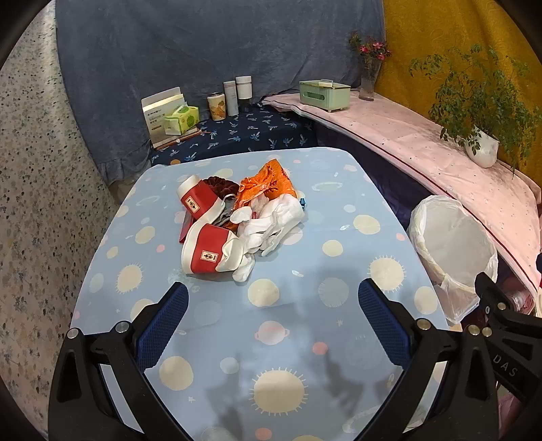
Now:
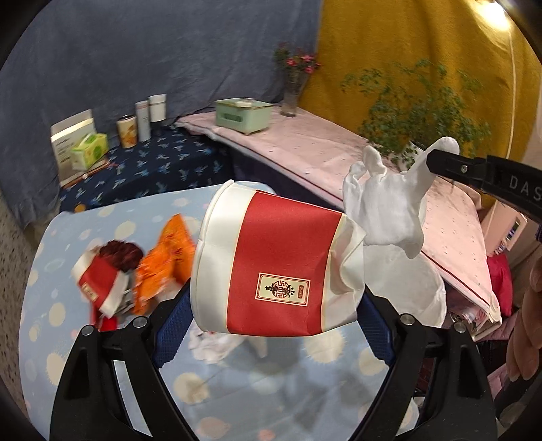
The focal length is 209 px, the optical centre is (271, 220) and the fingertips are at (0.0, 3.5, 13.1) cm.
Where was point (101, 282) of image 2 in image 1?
[203, 199]
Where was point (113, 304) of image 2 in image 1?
[210, 219]
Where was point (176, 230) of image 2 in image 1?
[273, 168]
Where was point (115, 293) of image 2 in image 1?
[213, 211]
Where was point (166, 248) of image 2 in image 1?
[266, 174]
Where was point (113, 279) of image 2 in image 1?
[214, 200]
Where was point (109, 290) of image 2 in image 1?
[209, 207]
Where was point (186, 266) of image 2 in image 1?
[280, 191]
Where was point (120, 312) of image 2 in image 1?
[216, 225]
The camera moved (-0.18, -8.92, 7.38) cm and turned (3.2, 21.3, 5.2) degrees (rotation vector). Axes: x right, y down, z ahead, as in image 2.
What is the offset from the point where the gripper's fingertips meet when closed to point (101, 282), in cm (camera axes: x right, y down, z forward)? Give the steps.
Match in image 1: (203, 199)
Lens distortion: too large to triangulate
Depth ≈ 20.7 cm
Right of the camera ≈ -23.6 cm
Down from the camera ≈ 8.6 cm
From the fingertips = (right, down, depth) - fingertips = (-23.6, 8.6, 20.7) - (0.0, 3.5, 13.1) = (-23.6, 5.1, 7.6) cm
Between the fingers? no
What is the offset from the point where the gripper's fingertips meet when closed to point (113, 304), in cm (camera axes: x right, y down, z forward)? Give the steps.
Match in image 1: (210, 219)
Lens distortion: too large to triangulate
Depth ≈ 20.6 cm
Right of the camera ≈ -21.6 cm
Down from the camera ≈ 11.6 cm
From the fingertips = (right, down, depth) - fingertips = (-21.6, 11.6, 20.6) - (0.0, 3.5, 13.1) = (-21.6, 8.1, 7.5) cm
Between the fingers? no
